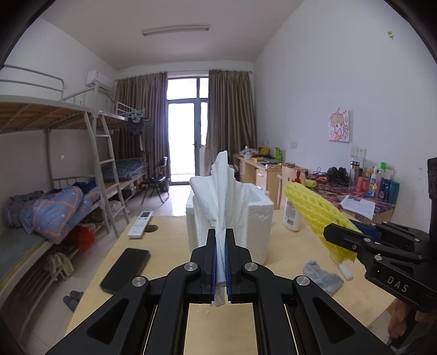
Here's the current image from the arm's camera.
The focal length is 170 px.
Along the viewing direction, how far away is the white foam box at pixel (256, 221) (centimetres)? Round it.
32 centimetres

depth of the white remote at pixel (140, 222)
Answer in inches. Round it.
21 inches

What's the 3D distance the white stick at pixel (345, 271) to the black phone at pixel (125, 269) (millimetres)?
523 millimetres

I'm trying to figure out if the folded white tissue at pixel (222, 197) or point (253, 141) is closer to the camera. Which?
The folded white tissue at pixel (222, 197)

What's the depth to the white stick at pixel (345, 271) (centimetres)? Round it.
28 centimetres

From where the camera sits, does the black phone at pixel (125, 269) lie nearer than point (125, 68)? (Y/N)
Y

